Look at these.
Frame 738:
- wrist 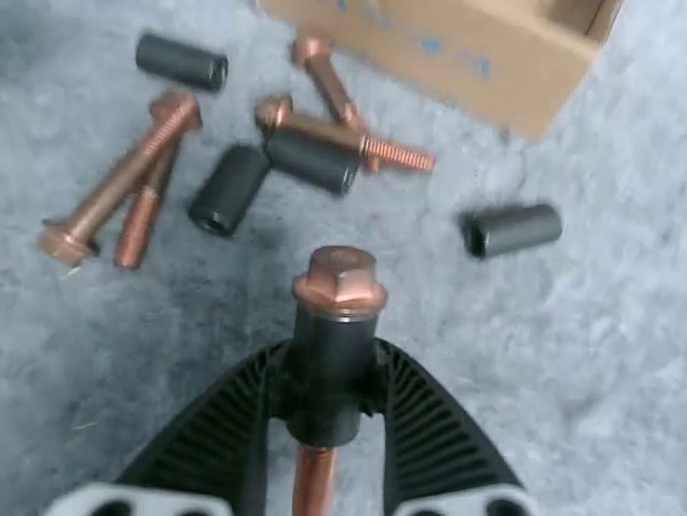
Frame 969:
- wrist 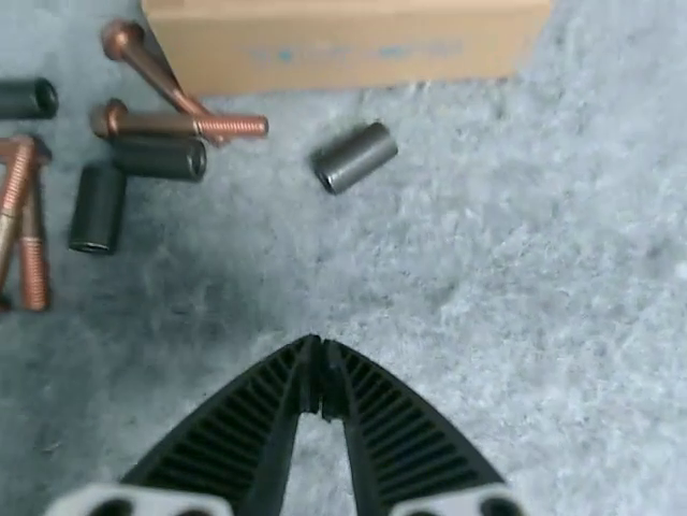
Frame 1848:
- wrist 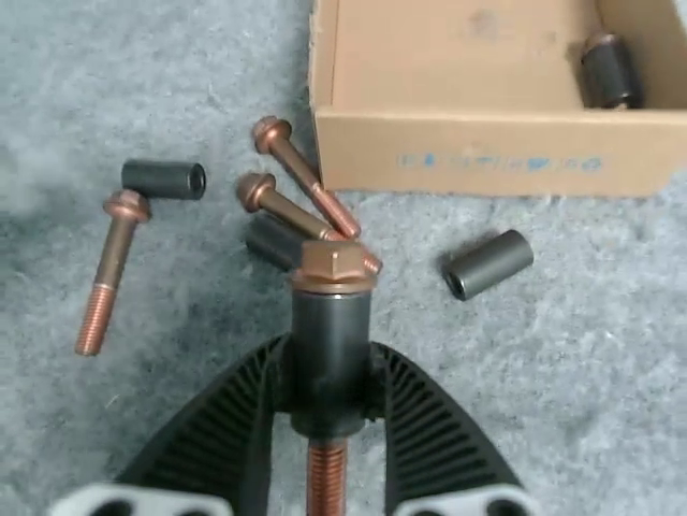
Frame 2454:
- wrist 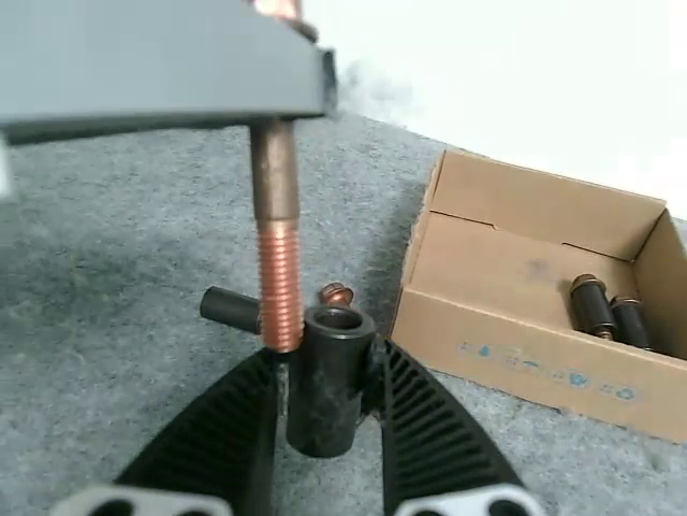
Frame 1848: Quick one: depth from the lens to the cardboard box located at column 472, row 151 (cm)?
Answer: It's 19.5 centimetres away.
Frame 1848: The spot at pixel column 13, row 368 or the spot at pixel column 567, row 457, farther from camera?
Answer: It's the spot at pixel column 13, row 368.
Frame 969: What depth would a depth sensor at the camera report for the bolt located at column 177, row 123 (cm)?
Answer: About 20.4 centimetres from the camera.
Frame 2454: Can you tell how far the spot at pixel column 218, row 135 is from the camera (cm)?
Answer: Roughly 42.4 centimetres from the viewpoint.
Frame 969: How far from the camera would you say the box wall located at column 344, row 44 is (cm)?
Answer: I'd estimate 19.2 centimetres.
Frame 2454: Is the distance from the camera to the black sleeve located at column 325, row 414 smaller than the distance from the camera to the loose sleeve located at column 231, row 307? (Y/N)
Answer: Y
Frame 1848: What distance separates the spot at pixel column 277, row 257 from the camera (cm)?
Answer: 20.7 centimetres.
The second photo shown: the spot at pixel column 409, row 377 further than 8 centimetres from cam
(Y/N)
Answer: Y
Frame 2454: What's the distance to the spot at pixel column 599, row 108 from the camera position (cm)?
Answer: Somewhere near 39.5 centimetres.
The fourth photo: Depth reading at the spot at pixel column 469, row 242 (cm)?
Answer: The depth is 34.1 centimetres.
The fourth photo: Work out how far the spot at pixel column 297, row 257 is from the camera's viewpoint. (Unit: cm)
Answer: Maybe 10.8 centimetres.
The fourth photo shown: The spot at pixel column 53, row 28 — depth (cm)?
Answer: Close to 4.4 centimetres.
